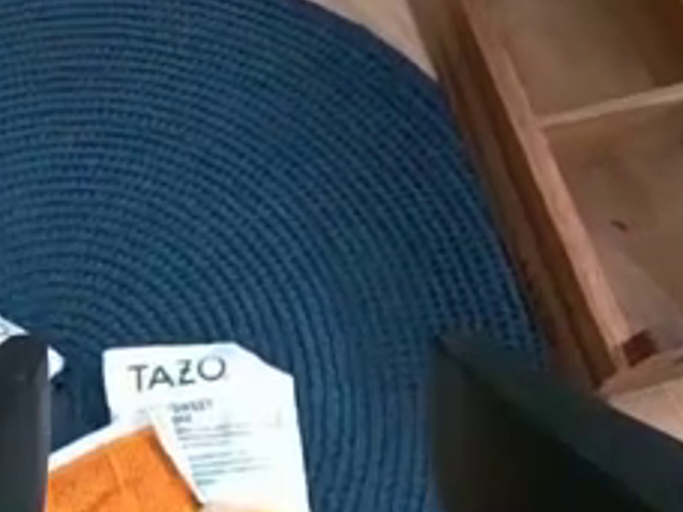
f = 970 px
<question>In the actual world, the spot at [579, 465] is how far from the spot at [582, 208]?</question>
<answer>approx. 293 millimetres</answer>
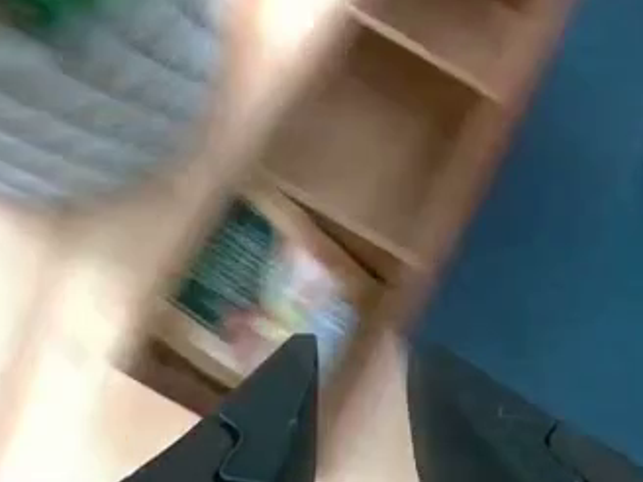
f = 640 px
<question>In the actual world, the spot at [340, 24] is how far from the spot at [500, 465]?</question>
<answer>approx. 213 millimetres</answer>
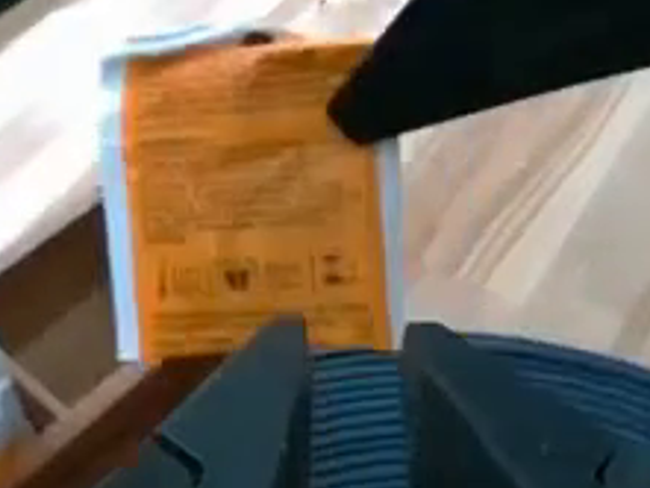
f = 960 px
<question>In the actual world, the spot at [427, 486] is how far from the spot at [89, 160]?</question>
<answer>approx. 362 millimetres</answer>
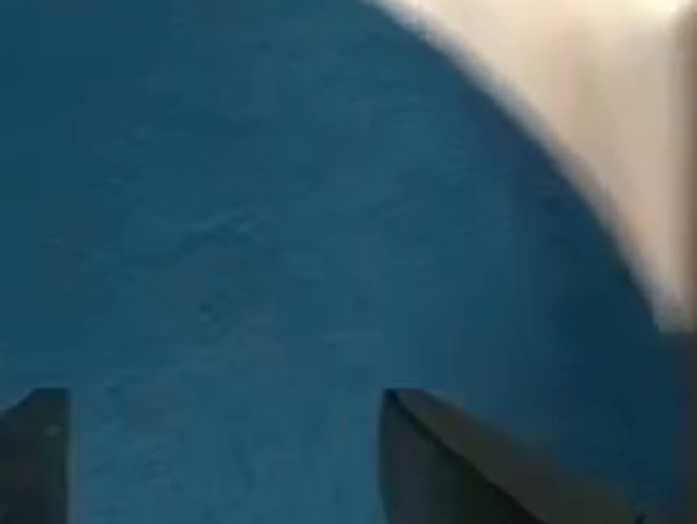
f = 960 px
<question>In the actual world, the spot at [292, 516] is how far from the spot at [213, 45]?</question>
<answer>approx. 126 millimetres</answer>
